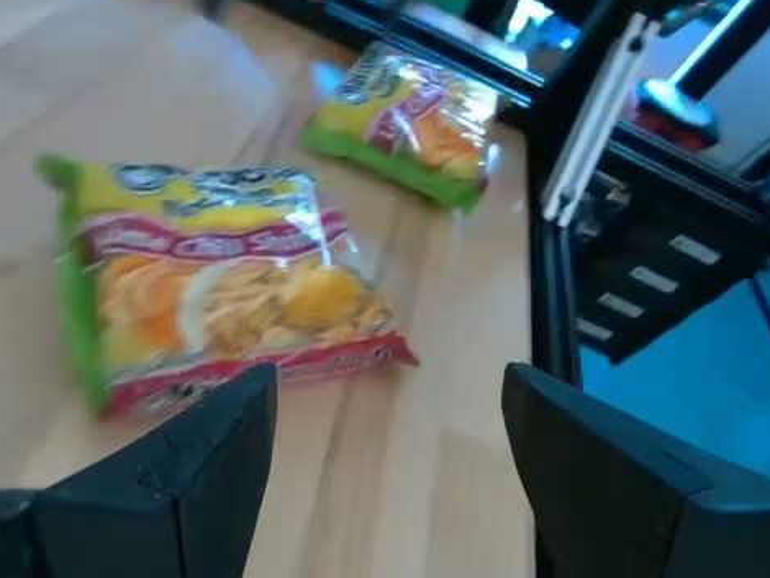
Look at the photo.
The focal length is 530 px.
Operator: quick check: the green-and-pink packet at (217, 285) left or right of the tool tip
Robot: Left
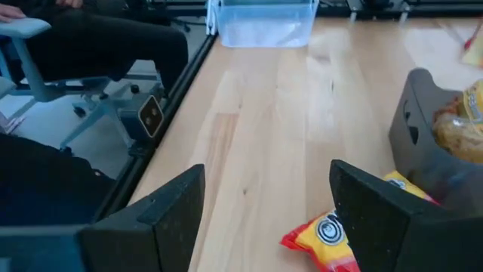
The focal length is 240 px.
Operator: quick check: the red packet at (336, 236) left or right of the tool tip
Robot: Right
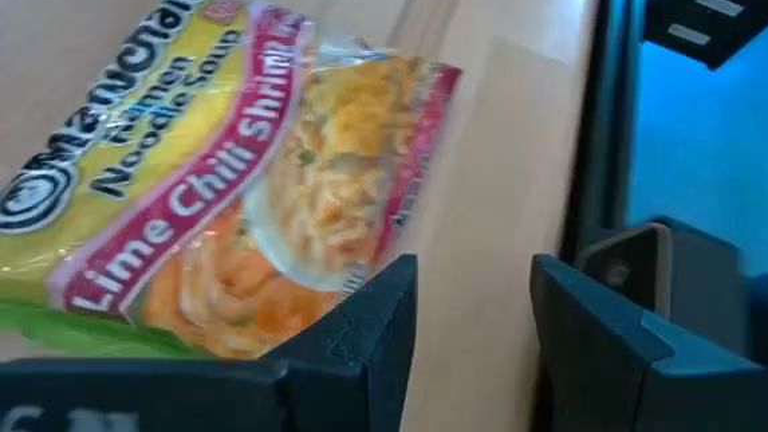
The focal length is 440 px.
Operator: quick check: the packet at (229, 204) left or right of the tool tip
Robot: Left
